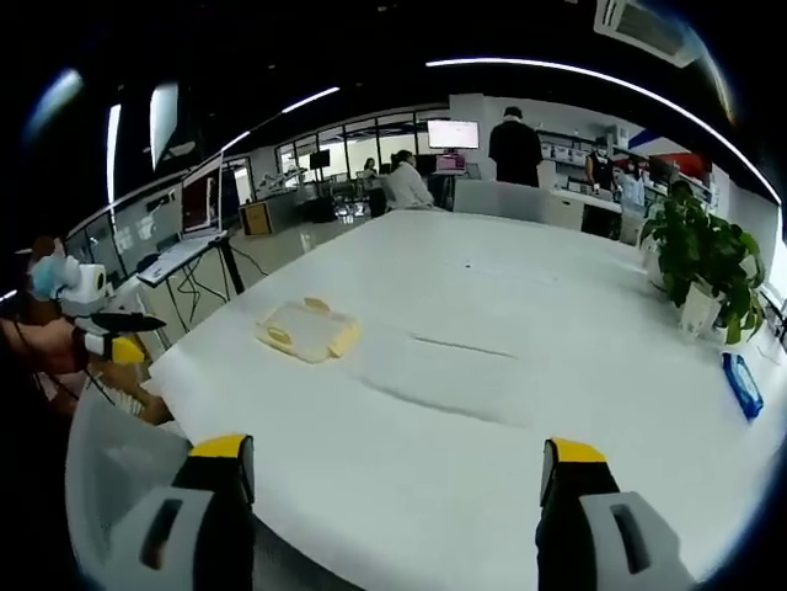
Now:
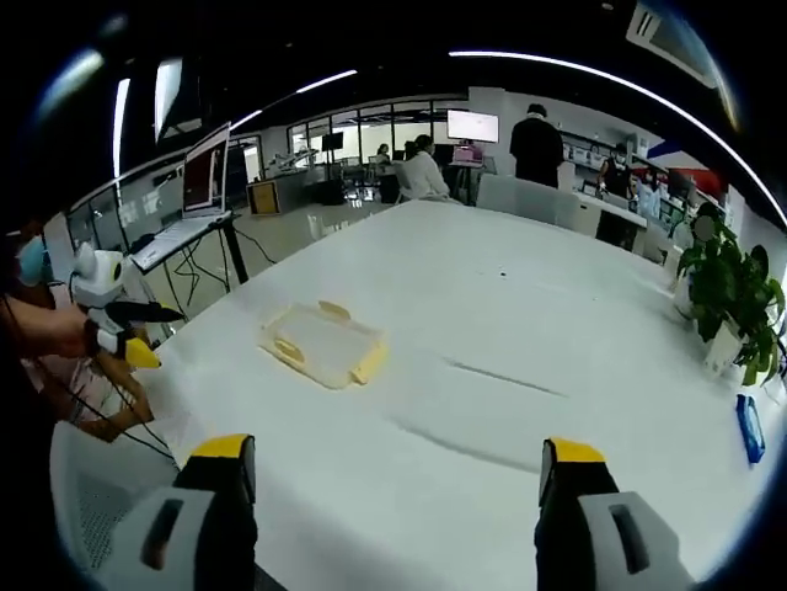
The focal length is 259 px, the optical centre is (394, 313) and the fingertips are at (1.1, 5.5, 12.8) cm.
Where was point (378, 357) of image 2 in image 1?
[351, 336]
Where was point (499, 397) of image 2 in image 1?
[462, 361]
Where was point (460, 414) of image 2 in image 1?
[424, 376]
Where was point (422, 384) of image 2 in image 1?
[389, 355]
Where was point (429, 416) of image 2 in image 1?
[395, 378]
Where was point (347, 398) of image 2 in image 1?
[325, 369]
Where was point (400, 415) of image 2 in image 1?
[371, 379]
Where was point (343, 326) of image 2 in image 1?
[324, 317]
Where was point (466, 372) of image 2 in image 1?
[429, 344]
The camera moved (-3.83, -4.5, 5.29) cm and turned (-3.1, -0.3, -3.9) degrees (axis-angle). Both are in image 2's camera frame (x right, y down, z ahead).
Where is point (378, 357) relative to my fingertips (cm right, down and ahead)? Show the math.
Same point in image 1: (351, 336)
Lens distortion: small
Without the rotation = (351, 336) rotated by (3.1, 0.3, 3.9) degrees = (352, 319)
Disparity in y = 319 − 357 = -38 px
Pixels from centre = 319 − 313 = 6 px
Depth = (focal length × move down − pixels from centre × move ahead) / disparity = (259 × (-4.5) − 6 × 5.29) / (-38) = (-1165.5 − 31.74) / (-38) = -1197.24 / (-38) = 31.5 cm
Right of the camera ≈ -2.1 cm
Down from the camera ≈ 5.4 cm
Offset = (right, down, depth) − fingertips = (-2.1, 5.4, 31.5) − (1.1, 5.5, 12.8) = (-3.2, -0.1, 18.7) cm
Is that point where the fingertips would close? no
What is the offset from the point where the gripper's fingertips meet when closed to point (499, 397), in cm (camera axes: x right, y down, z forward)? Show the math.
Same point in image 1: (462, 361)
Lens distortion: too large to triangulate
Depth by eye ≈ 26.9 cm
Right of the camera ≈ 12.1 cm
Down from the camera ≈ 9.6 cm
Offset = (right, down, depth) − fingertips = (12.1, 9.6, 26.9) − (1.1, 5.5, 12.8) = (11.0, 4.1, 14.1) cm
Is that point where the fingertips would close? no
